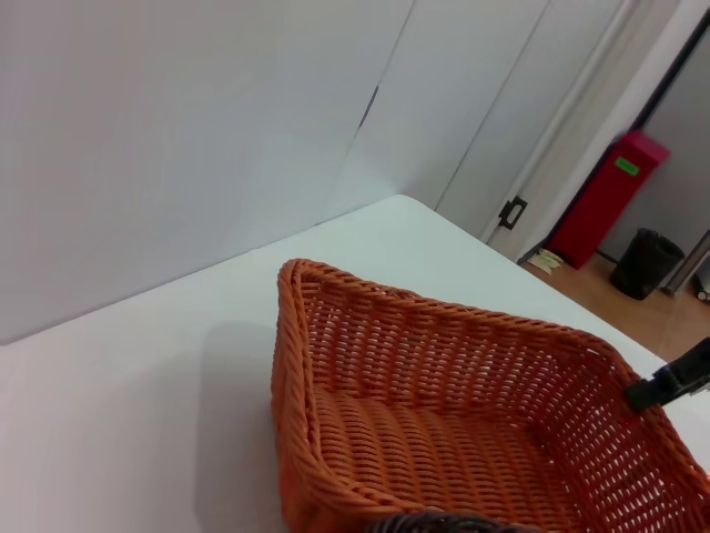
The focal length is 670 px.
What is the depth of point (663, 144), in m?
3.060
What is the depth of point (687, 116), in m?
2.956
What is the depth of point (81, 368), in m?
0.440
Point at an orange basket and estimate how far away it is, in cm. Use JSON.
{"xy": [415, 402], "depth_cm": 52.8}
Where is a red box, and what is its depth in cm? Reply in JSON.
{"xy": [637, 154], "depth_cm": 293.1}
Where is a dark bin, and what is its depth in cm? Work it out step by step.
Pixel: (651, 255)
Edge pixels: (629, 295), (664, 237)
Apparent span = sqrt((664 - 629)^2 + (295 - 237)^2) = 68 px
Real span ≈ 31.3 cm
Depth = focal length * real span / apparent span = 670 * 31.3 / 68 = 308.4 cm
